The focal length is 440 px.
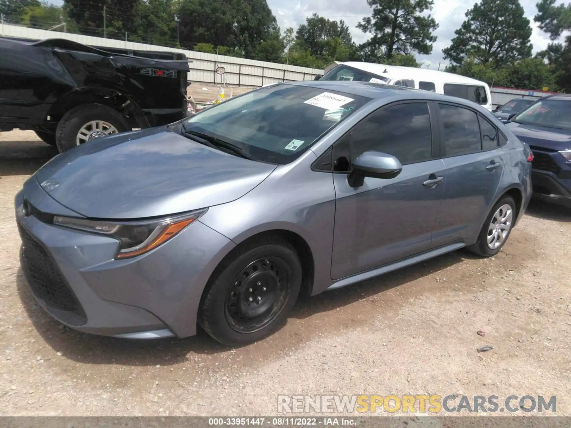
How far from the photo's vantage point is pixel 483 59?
63062 millimetres

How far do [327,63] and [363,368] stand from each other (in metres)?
54.9

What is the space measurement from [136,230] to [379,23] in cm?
6130

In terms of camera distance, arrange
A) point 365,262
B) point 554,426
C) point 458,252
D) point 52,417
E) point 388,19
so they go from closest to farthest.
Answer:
1. point 52,417
2. point 554,426
3. point 365,262
4. point 458,252
5. point 388,19

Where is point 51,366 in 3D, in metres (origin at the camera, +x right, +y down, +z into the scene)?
(-1.33, 0.86, 2.50)

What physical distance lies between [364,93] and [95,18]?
219 ft

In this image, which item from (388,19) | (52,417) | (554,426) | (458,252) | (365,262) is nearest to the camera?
(52,417)

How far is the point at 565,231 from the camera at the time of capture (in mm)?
6145

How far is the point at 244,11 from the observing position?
6544cm

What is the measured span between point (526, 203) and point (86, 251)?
455cm

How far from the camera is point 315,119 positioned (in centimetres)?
324

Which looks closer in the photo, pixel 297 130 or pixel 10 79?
pixel 297 130

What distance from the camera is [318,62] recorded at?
54.0m

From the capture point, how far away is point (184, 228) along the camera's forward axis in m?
2.37

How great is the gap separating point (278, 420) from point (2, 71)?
16.5ft

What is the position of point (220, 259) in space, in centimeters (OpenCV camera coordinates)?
(-36, 25, 245)

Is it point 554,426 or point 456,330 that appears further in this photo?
point 456,330

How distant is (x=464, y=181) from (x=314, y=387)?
2.35 m

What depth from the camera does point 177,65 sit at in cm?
633

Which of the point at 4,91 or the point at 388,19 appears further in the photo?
the point at 388,19

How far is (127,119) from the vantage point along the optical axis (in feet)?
20.1

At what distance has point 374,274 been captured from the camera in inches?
136

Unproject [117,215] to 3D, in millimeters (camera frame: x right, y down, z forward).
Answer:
(-889, 6, 2332)
